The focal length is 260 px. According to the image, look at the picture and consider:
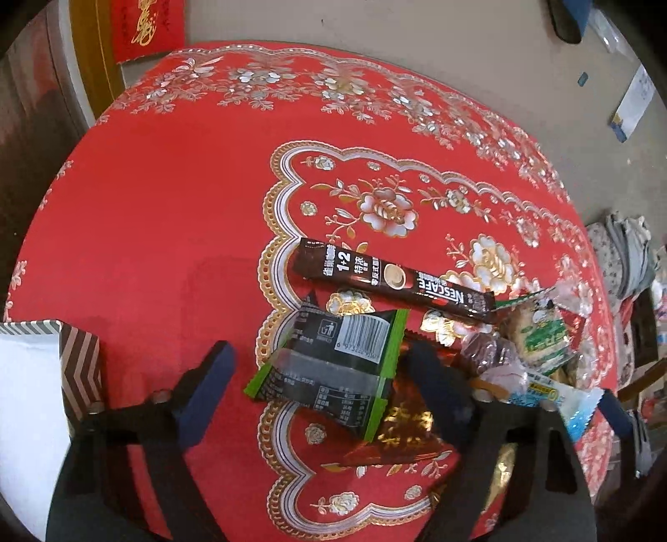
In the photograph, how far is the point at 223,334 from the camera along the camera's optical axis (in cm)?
12.5

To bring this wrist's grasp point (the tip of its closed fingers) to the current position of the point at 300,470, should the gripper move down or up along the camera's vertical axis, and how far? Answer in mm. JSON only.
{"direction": "down", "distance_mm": 66}

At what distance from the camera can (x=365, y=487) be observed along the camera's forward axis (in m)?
0.104

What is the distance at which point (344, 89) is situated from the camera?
0.252 m

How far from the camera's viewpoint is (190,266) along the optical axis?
13.5cm

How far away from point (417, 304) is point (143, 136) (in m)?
0.261

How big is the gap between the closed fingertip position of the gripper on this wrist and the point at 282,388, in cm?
3.7

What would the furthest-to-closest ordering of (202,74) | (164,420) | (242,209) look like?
(202,74) > (242,209) > (164,420)

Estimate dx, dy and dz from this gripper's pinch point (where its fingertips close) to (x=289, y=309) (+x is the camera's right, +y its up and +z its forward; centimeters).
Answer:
(-1.6, 1.5, 0.7)

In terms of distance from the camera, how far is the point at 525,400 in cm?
10.0

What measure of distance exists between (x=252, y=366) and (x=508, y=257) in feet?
0.778

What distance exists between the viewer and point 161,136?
17.0 centimetres

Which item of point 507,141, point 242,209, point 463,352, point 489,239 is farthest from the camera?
point 507,141

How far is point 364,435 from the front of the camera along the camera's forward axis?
0.096 metres

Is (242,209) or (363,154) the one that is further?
(363,154)

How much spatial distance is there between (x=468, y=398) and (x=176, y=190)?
198 millimetres

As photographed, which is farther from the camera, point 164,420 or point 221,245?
point 221,245

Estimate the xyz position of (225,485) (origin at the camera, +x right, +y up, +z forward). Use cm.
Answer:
(-4.9, -10.9, 9.2)

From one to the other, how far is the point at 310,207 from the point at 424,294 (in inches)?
3.61

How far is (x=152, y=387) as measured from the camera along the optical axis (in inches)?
4.09

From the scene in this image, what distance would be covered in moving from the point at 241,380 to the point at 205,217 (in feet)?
0.326

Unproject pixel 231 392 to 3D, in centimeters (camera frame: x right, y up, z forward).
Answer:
(-4.5, -6.0, 11.4)

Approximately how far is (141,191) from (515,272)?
324mm

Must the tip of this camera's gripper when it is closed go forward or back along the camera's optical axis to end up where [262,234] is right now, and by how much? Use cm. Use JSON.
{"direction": "forward", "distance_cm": 2.2}

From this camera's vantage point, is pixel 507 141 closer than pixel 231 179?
No

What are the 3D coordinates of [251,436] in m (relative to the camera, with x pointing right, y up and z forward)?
(-0.035, -0.081, 0.107)

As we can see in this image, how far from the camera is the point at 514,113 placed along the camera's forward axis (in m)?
0.397
